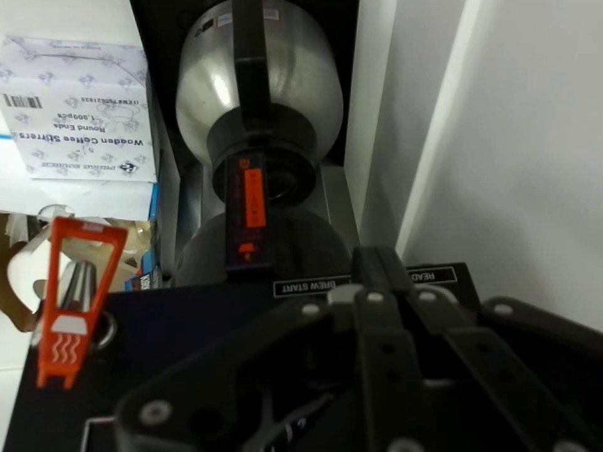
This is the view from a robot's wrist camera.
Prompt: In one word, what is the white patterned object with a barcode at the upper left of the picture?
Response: Box

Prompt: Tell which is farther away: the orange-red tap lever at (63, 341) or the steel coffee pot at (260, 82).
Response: The steel coffee pot.

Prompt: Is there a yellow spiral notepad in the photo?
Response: No, there is not.

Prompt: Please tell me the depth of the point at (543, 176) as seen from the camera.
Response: 28.4 centimetres.

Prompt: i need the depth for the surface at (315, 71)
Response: 42.9 centimetres.

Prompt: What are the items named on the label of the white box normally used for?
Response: They are normally used for stirring coffee or other drinks.

